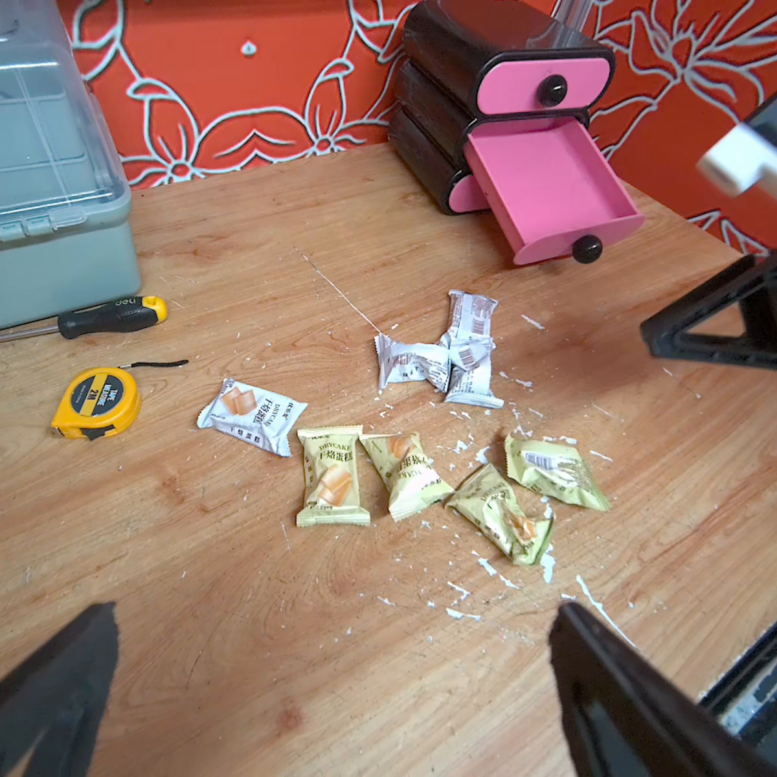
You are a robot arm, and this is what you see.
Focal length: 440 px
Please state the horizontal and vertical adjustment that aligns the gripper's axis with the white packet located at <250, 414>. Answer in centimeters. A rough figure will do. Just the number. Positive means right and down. (-6, 10)
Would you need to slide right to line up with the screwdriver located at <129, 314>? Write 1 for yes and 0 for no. 0
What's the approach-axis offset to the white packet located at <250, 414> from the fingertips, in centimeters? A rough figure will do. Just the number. 25
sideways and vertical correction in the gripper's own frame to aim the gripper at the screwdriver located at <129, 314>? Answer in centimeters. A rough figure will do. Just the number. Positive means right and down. (-19, 5)
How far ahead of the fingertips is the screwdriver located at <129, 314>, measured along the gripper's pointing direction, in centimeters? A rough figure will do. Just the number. 34
